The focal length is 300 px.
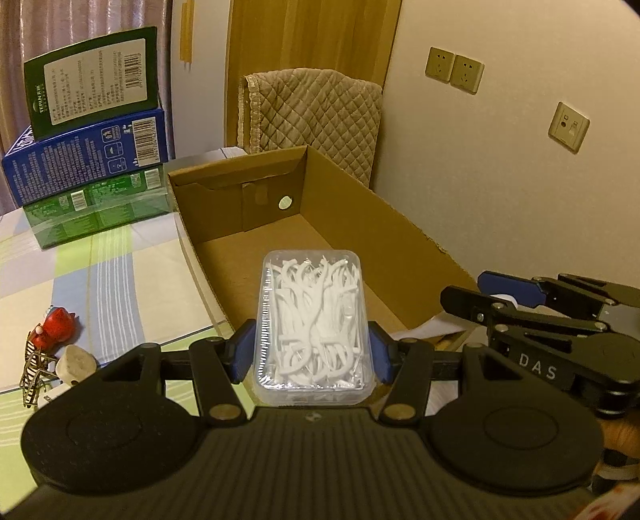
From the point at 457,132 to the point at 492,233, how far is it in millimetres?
287

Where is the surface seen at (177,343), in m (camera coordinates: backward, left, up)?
(-0.314, 0.160, -0.104)

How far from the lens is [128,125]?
0.338 meters

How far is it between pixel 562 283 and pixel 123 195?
1.795 ft

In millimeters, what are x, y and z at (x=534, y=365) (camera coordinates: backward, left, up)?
(-96, -96, -48)

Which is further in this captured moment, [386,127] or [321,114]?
[386,127]

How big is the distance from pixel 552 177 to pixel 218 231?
0.714 meters

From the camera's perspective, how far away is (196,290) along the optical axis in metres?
0.372

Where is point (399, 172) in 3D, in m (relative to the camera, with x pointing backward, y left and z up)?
(-0.903, -0.276, 0.261)

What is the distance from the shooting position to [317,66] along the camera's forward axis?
660 mm

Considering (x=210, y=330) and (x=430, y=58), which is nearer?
(x=210, y=330)

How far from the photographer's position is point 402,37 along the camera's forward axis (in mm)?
686

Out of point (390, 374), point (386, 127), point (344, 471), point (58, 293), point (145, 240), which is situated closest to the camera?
point (344, 471)

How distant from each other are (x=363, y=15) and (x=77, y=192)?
0.789 m

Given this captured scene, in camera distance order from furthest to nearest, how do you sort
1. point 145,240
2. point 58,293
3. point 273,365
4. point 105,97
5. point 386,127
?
point 386,127 → point 145,240 → point 58,293 → point 105,97 → point 273,365

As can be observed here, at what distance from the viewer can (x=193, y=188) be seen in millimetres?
364

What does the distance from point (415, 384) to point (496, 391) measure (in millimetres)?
23

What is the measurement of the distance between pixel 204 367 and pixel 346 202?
1.117 feet

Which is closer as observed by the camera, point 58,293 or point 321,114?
point 58,293

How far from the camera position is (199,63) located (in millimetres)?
698

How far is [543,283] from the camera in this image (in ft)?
0.517

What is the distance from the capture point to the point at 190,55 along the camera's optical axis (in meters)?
0.744

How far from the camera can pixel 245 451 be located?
4.8 centimetres
